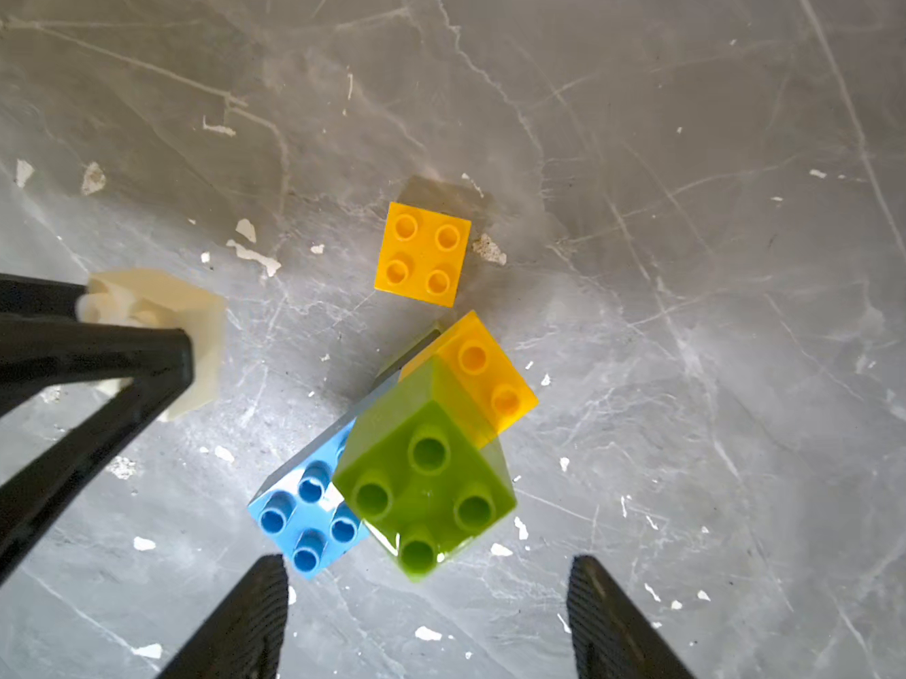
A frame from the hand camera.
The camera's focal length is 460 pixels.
- The yellow brick at (424, 247): still ahead of the fingertips after they advance 20cm in the direction they face? Answer yes or no.
= No
- how far should the hand go to the side and up or down to be in front of the lime green brick at (428, 489)
Report lengths in cm. A rough figure will do. Just the number. Use signs: + is right and down.
= [+0, -1]
- Say whether I should move up or down, in my camera's view, to point at the yellow brick at (424, 247).
= up
